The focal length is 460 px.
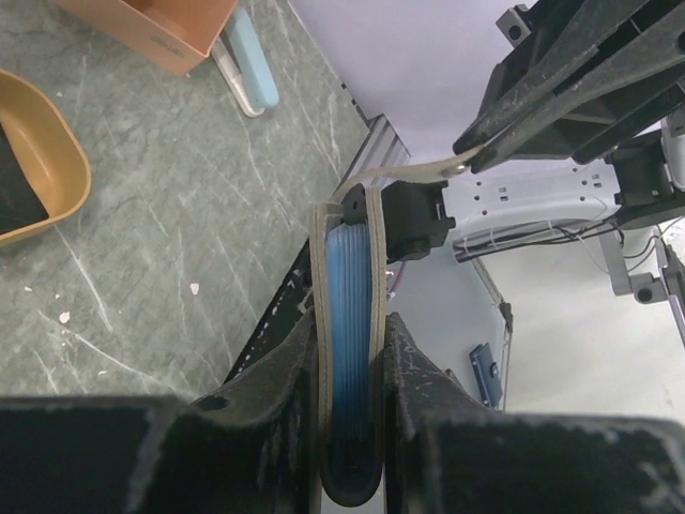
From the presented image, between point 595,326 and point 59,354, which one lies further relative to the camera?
point 595,326

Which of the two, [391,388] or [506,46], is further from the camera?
[506,46]

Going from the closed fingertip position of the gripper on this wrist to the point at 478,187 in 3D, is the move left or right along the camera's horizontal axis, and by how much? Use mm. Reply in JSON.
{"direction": "right", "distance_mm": 145}

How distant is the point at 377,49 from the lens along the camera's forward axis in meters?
0.71

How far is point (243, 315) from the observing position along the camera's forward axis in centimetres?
45.4

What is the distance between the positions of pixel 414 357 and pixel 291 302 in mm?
418

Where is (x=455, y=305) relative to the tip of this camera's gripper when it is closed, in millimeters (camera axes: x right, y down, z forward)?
(201, 71, 681)

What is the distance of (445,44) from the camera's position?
0.67 meters

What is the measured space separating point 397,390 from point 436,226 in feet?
1.40

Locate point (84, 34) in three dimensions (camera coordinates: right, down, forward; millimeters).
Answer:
(-213, -184, 398)

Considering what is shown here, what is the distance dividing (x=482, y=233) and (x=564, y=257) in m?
0.30

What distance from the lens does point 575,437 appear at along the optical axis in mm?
31

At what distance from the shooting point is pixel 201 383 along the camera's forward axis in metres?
0.40

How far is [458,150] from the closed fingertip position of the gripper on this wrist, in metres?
0.07

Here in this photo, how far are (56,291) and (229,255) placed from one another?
6.15 inches

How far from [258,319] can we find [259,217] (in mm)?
110

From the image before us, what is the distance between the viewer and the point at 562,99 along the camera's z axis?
147 mm

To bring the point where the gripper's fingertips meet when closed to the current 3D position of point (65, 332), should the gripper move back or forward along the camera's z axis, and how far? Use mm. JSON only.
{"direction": "forward", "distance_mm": 183}

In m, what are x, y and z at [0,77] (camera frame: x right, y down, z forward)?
(-0.213, -0.112, 0.304)

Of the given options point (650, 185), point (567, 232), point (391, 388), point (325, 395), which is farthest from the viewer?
point (567, 232)

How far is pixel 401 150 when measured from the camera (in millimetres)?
811

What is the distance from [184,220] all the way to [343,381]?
357 millimetres

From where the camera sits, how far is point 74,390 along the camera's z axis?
1.072 feet

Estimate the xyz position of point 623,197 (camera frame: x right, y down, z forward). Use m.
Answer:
(0.307, -0.065, 0.480)

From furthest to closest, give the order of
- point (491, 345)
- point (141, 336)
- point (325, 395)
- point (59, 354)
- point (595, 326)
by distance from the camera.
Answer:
point (595, 326)
point (491, 345)
point (141, 336)
point (59, 354)
point (325, 395)

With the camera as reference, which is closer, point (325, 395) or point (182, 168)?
point (325, 395)

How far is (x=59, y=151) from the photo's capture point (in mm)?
334
